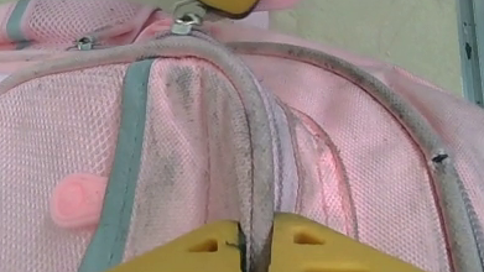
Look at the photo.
What side-to-side motion aligns the claw with the backpack seen at (353, 140) (centimeters)? Answer in a sentence.
I'd say 3 centimetres to the right.
Determine if the end effector, advanced 4 centimetres along its pointing direction, would still be short of the backpack seen at (353, 140). (Y/N)
Y.
